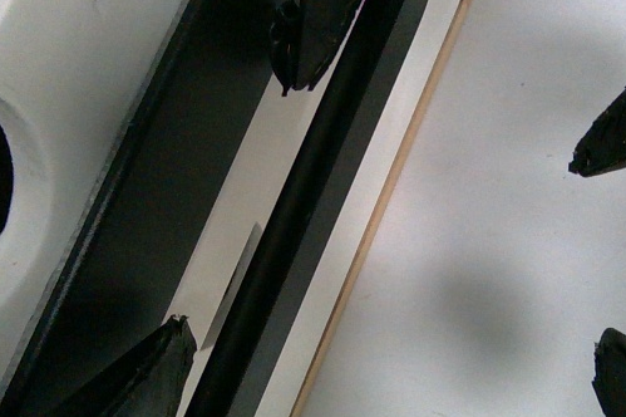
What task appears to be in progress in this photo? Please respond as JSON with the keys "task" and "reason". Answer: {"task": "unclear", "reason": "The view shows only pale and dark surfaces with dark, rough-looking tips at the edges, and no particular action can be identified."}
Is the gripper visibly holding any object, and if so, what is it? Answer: No object can be seen held by the gripper.
what move, relative to the hand itself, reaches the spot at (78, 72)
I need it in inches. Answer: left by 1.9, up by 2.0 and back by 0.0
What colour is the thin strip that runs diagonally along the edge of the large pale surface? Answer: The thin strip is light brown.
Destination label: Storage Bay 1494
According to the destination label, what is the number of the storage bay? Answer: The label gives the storage bay number as 1494.
